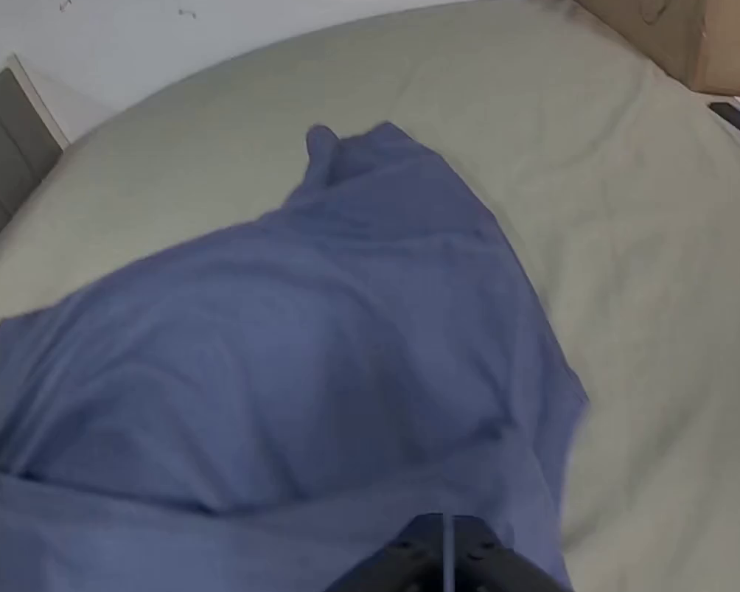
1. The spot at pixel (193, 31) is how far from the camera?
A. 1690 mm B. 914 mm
B
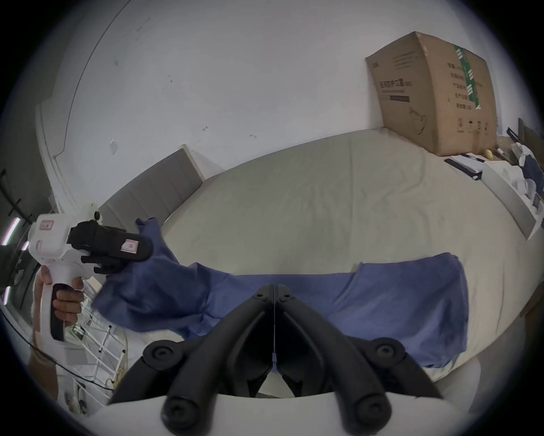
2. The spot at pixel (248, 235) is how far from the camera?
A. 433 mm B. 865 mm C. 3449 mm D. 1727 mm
A
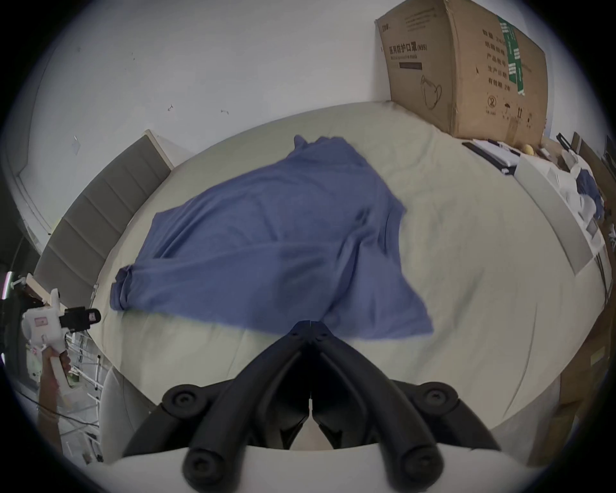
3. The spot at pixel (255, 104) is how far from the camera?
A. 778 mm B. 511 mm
A
